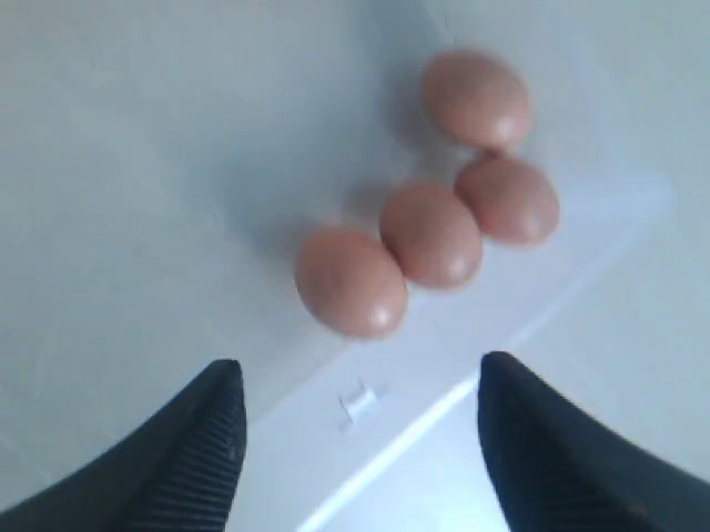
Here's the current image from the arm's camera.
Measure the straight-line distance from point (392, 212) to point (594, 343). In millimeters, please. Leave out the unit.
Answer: 199
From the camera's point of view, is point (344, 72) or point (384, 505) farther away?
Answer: point (384, 505)
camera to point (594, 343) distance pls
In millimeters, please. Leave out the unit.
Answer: 352
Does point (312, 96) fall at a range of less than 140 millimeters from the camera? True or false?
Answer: False.
